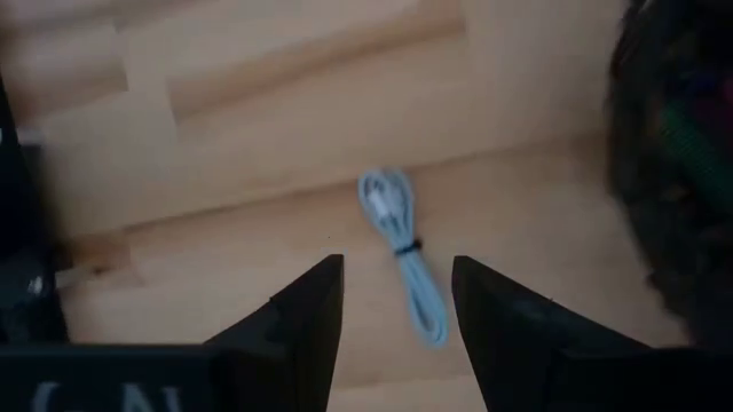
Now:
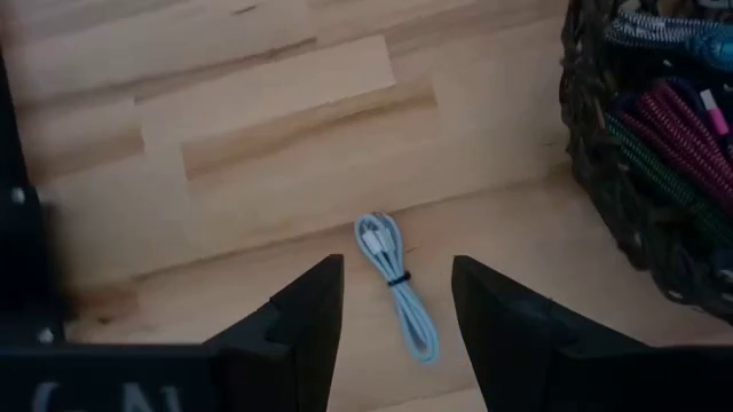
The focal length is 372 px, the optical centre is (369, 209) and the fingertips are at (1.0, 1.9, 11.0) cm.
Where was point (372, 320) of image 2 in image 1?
[378, 290]
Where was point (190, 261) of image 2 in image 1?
[183, 213]
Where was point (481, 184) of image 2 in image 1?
[506, 142]
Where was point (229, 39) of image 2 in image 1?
out of view
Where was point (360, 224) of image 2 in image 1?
[365, 183]
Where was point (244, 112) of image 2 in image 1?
[237, 42]
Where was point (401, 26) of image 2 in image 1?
out of view
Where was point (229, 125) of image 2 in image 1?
[221, 58]
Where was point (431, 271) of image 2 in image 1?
[442, 241]
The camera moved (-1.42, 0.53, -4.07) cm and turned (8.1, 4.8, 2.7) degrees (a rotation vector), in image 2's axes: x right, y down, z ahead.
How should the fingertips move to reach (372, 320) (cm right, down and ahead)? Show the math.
Match in image 1: (378, 290)
Lens distortion: small
With the camera's turn undone = (378, 290) rotated by (-8.1, -4.8, -2.7) degrees = (352, 348)
Disparity in y = 348 - 320 = 28 px
Pixels from centre = 348 - 209 = 139 px
Depth = (focal length · move down - pixels from centre · move ahead) / disparity = (372 · 0.53 - 139 · (-4.07)) / 28 = (197.16 - (-565.73)) / 28 = 762.89 / 28 = 27.2 cm
Right of the camera = (x - centre x) · depth / focal length = (372 - 369) · 27.2 / 372 = 0.2 cm
Down from the camera = (y - centre y) · depth / focal length = (320 - 209) · 27.2 / 372 = 8.1 cm
Offset = (right, down, depth) - fingertips = (0.2, 8.1, 27.2) - (1.0, 1.9, 11.0) = (-0.8, 6.2, 16.2) cm
Is that point where the fingertips would close? no
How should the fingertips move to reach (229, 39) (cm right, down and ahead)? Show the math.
Match in image 1: out of view, so can't triangulate
Depth ≈ 29.2 cm
Right of the camera ≈ -11.1 cm
Down from the camera ≈ -13.5 cm
Offset = (right, down, depth) - fingertips = (-11.1, -13.5, 29.2) - (1.0, 1.9, 11.0) = (-12.1, -15.4, 18.2) cm
Is that point where the fingertips would close? no
